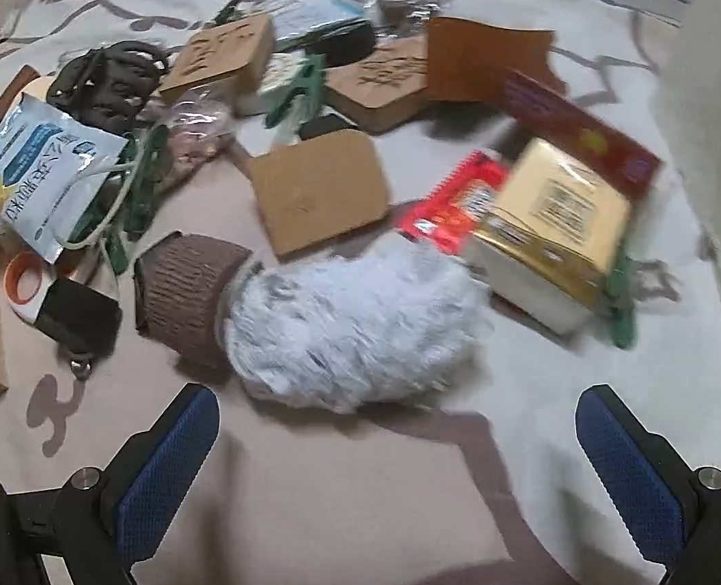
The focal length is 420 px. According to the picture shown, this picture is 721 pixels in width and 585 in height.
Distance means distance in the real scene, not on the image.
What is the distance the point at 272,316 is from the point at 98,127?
0.504ft

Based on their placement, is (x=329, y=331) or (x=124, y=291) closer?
(x=329, y=331)

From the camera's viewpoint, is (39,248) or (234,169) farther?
(234,169)

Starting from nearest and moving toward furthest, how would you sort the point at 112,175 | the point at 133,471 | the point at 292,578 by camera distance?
the point at 133,471 → the point at 292,578 → the point at 112,175

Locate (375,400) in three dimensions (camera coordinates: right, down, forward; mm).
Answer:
(4, 33, 126)

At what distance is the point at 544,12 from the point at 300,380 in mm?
341

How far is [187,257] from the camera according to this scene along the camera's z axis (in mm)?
130

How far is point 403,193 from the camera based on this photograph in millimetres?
187

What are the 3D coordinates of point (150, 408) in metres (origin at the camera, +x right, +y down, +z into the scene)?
(-0.078, 0.043, 0.138)

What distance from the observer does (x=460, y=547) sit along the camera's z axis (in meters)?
0.114

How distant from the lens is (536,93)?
16.6cm

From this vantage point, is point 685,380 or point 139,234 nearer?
point 685,380

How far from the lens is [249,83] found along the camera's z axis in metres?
0.205

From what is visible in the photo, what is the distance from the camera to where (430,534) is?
116 millimetres

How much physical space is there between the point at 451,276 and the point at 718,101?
198mm

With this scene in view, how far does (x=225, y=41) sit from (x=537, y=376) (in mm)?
248

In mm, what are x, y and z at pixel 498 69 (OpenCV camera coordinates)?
(70, -116, 189)

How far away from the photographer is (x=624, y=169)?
15.1 cm

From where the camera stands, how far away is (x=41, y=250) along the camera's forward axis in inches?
5.93

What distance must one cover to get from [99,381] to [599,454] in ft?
0.561

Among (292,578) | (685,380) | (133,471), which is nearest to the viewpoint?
(133,471)

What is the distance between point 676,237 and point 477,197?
0.114 m

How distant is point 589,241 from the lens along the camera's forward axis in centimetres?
14.2
